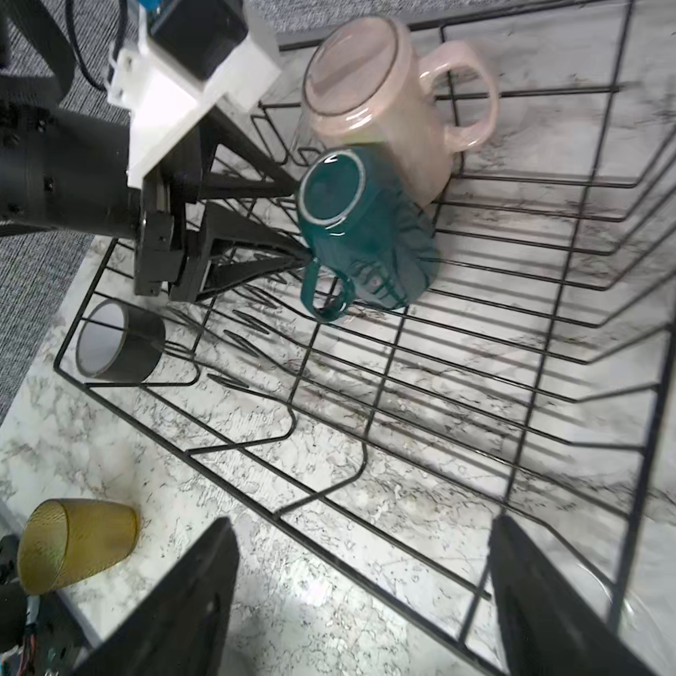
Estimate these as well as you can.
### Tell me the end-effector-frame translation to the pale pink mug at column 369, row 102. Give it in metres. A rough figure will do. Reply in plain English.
Looks like 0.00 m right, 0.10 m up and 0.22 m forward.

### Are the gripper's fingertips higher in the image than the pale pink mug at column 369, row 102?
No.

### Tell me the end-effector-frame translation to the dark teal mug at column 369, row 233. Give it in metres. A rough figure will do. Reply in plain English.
Looks like 0.00 m right, 0.04 m up and 0.16 m forward.

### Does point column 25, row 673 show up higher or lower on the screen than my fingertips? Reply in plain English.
Point column 25, row 673 is lower in the image.

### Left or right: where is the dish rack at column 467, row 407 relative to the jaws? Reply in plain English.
Right, judging by the image.

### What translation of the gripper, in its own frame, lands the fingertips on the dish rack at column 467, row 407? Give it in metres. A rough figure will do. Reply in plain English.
The hand-frame displacement from the fingertips to the dish rack at column 467, row 407 is 0.08 m right, 0.08 m down and 0.16 m forward.

